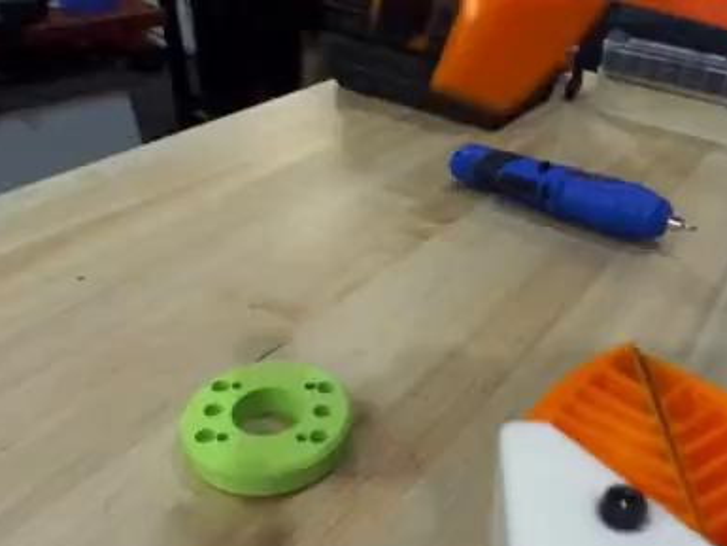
> More than 1.9 cm wide: is that true of the screwdriver at 597,201?
Yes.
> What size is the screwdriver at 597,201 along its longest edge in centimeters?
22.4
> What's the depth to the lime-green disc at 267,418 in centimeters?
39.3
> Would the lime-green disc at 267,418 make it through a 7 cm-wide passage?
No.
> Could you tell me how far apart the lime-green disc at 267,418 and the screwdriver at 597,201 really are in centimeters?
33.6
